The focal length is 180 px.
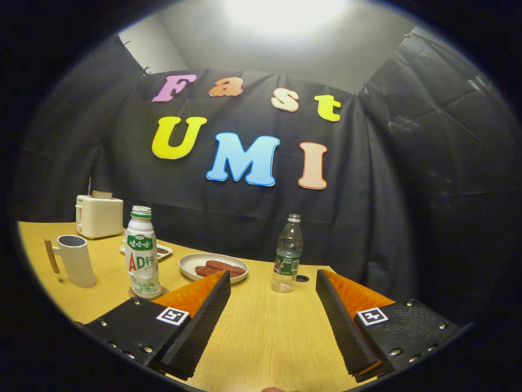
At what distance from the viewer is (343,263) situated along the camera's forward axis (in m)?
0.78

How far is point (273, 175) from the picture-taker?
0.83m

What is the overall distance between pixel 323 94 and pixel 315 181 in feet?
2.20

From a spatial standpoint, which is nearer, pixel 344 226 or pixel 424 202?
pixel 424 202

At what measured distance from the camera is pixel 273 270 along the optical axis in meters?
0.52

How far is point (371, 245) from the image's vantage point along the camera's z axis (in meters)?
0.73

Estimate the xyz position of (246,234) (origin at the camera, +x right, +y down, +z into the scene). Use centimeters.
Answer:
(-6.8, 20.4, 80.2)

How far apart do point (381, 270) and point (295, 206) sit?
1.885 ft

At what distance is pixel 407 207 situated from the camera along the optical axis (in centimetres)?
64.1

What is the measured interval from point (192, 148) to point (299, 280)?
80.4 cm

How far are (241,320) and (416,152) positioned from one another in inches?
38.49

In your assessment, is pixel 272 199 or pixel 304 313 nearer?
pixel 304 313

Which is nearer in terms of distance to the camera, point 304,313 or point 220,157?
point 304,313

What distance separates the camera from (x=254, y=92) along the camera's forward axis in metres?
0.87

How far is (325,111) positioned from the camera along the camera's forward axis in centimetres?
89.7

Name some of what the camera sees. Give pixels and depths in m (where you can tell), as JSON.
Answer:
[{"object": "round coaster", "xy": [163, 292]}, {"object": "clear water bottle", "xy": [287, 255]}, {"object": "juice bottle", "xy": [142, 253]}, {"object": "toaster", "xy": [100, 215]}, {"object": "white cup", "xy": [76, 260]}, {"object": "wooden table", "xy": [262, 331], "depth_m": 0.208}]

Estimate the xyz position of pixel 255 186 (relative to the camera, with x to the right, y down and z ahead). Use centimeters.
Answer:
(-2.4, -4.8, 82.3)

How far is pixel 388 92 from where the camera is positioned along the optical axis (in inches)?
27.79
